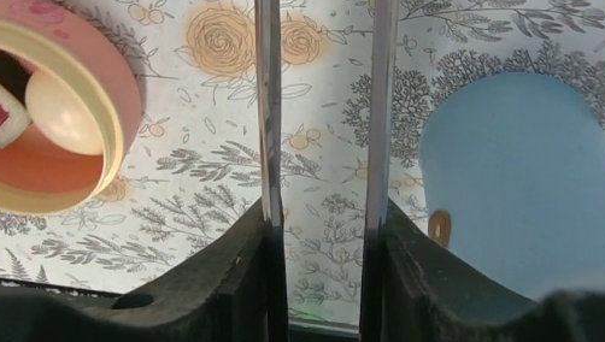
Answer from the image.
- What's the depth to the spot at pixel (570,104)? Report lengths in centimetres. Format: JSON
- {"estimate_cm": 26.8}
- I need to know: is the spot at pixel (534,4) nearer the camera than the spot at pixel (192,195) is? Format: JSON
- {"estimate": true}
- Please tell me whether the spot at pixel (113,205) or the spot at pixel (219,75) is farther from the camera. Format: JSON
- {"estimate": "spot at pixel (113,205)"}
